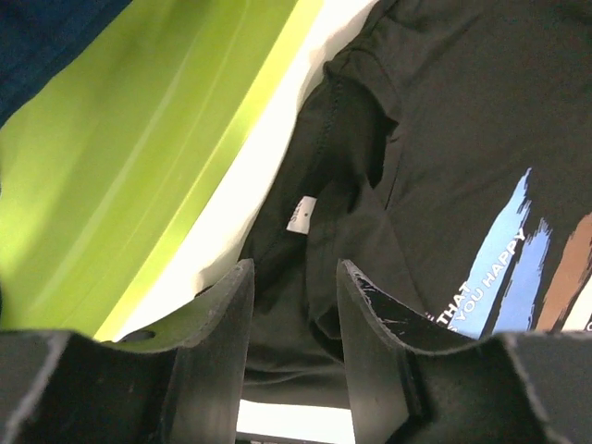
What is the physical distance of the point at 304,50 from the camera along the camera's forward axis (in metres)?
0.192

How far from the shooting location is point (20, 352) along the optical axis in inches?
1.20

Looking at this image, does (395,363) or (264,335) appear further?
(264,335)

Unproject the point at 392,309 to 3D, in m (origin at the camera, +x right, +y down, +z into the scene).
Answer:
(0.024, 0.023, 0.090)

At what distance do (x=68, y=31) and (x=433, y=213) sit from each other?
23.4 centimetres

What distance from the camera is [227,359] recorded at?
0.300 ft

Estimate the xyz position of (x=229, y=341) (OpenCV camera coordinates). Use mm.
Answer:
(-19, 33, 95)

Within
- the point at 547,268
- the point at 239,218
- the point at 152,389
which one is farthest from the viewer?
the point at 547,268

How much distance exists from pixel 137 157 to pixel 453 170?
205 millimetres

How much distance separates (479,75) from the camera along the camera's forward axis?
0.226m

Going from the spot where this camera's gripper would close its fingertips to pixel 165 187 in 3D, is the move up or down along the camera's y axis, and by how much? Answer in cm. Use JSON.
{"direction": "up", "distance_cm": 3.4}

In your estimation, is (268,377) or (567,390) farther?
(268,377)

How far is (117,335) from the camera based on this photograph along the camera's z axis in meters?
0.143

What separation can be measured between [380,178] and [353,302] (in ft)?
0.459

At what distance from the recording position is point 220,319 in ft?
0.277

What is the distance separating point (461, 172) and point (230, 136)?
187 millimetres

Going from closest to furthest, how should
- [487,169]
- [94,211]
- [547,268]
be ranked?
1. [94,211]
2. [487,169]
3. [547,268]

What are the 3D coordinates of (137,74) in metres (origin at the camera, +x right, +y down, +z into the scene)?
(-0.081, -0.073, 0.175)

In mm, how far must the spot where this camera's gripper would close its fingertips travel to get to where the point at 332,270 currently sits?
85

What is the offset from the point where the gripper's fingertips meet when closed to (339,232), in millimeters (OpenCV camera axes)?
(25, -11, 62)

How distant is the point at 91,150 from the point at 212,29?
0.087m

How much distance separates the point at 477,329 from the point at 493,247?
0.086m

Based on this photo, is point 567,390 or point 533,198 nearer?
point 567,390

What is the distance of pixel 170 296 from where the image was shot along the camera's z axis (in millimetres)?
230

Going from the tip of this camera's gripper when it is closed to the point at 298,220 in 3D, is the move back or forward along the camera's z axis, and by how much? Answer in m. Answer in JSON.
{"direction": "forward", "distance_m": 0.081}

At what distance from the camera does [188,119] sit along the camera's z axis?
6.82 inches

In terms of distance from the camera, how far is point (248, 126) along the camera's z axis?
0.420 feet
